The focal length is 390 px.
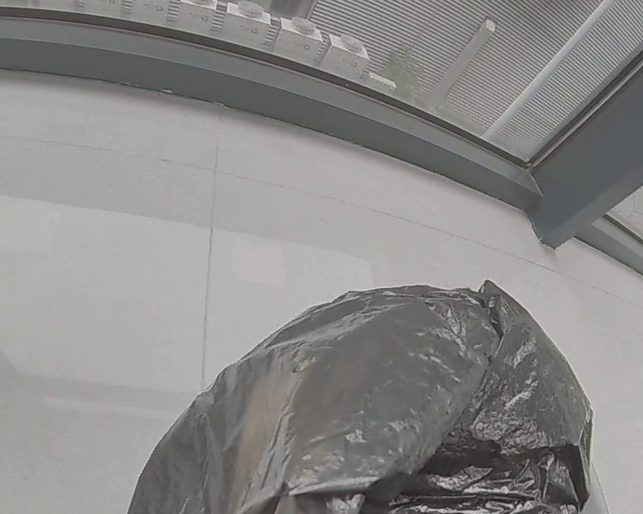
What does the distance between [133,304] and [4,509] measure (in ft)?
0.685

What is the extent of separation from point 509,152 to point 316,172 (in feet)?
1.589

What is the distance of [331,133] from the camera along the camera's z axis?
643mm

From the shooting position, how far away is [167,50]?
519mm

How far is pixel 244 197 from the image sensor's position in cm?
46.9

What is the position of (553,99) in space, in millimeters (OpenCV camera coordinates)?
(446, -307, 700)

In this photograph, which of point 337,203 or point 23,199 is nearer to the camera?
point 23,199

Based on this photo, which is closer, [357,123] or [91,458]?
[91,458]

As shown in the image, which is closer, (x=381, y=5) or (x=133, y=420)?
(x=133, y=420)

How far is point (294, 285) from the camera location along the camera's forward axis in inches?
16.86

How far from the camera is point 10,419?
22.7 cm

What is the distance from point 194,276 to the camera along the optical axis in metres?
0.377

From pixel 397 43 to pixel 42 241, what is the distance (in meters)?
0.588

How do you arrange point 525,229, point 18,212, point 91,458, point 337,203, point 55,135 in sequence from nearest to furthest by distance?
point 91,458, point 18,212, point 55,135, point 337,203, point 525,229

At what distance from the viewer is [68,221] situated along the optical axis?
348mm

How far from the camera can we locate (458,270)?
1.940 feet

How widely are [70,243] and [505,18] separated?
27.41 inches

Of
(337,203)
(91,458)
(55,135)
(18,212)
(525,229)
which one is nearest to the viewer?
(91,458)

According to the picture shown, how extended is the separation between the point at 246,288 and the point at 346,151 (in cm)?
33.2

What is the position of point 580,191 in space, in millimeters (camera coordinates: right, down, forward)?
(492, -135, 697)

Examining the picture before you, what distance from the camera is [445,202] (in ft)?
2.244

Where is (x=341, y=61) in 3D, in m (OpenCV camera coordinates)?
(0.041, -0.324, 0.635)

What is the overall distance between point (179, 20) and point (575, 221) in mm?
774
